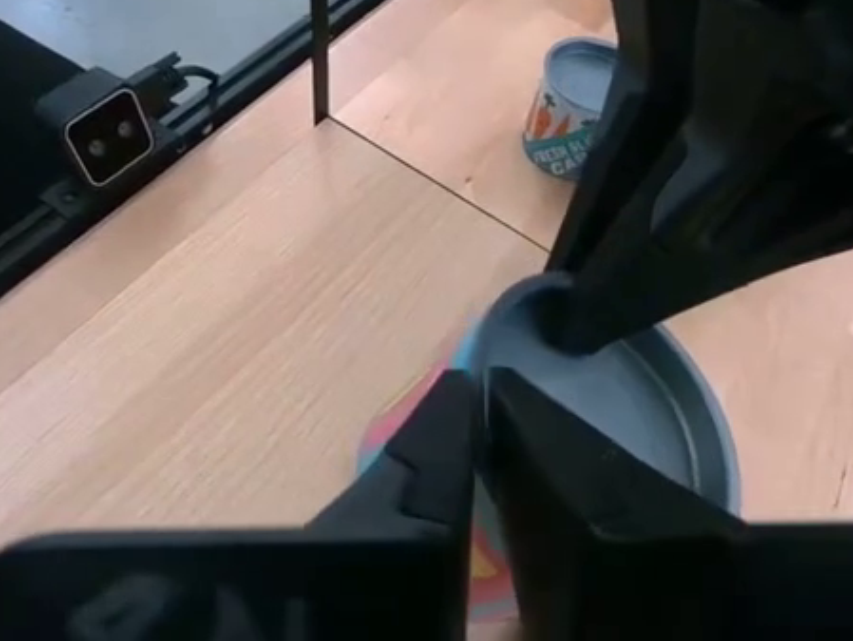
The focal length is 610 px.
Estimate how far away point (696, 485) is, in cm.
12.7
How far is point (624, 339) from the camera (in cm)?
14.0
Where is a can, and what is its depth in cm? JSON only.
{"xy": [578, 63], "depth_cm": 36.4}
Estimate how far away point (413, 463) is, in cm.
6.8
